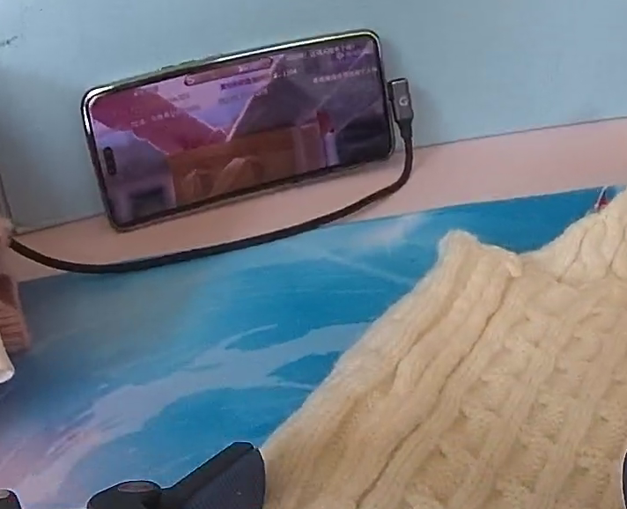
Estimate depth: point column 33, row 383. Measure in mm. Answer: It's roughly 231 mm from the lens.
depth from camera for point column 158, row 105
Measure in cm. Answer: The depth is 32.6 cm.
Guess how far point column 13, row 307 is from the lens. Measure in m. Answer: I'd say 0.248 m.
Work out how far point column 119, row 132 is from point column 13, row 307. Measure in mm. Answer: About 113 mm.
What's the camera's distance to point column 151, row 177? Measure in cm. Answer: 33.4 cm from the camera.
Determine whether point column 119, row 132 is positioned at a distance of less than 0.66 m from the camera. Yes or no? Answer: yes
